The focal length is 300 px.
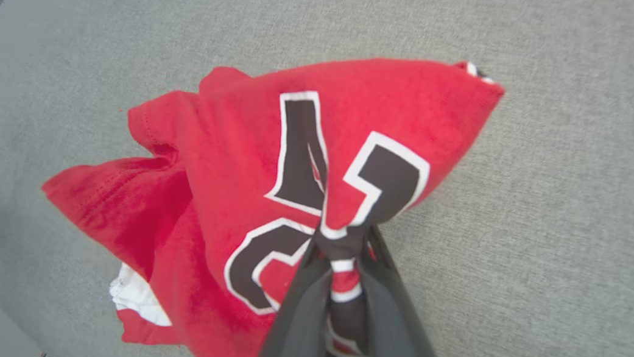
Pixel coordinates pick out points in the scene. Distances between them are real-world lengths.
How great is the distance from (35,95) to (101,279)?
0.233m

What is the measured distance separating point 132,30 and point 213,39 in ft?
0.343

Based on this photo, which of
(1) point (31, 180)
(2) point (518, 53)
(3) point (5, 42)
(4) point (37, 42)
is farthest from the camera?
(3) point (5, 42)

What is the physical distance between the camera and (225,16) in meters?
0.265

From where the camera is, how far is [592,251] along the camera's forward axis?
138 mm

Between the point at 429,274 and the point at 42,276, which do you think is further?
the point at 42,276

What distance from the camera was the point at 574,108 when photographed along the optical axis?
0.160 m

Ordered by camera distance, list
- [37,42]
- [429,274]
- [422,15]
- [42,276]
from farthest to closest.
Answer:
[37,42], [42,276], [422,15], [429,274]

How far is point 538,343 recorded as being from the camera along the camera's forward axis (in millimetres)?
135

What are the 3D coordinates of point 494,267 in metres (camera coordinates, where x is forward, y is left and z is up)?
(0.149, -0.093, -0.047)

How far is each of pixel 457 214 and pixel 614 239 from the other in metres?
0.076

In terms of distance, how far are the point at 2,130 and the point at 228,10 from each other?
0.979 feet

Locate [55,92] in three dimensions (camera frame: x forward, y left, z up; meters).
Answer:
(0.315, 0.268, 0.088)

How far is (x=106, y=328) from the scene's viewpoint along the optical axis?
0.228m

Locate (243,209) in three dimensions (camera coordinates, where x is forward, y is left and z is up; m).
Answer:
(0.118, 0.029, -0.012)

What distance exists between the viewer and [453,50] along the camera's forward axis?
0.192 m

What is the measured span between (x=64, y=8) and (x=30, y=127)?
0.512 ft

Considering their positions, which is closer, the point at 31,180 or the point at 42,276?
the point at 42,276

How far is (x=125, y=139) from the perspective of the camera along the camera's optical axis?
0.259m

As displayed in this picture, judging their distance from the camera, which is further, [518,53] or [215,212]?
[518,53]

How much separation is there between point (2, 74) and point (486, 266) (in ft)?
1.823

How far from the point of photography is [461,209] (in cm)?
16.2

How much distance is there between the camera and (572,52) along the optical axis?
0.171m
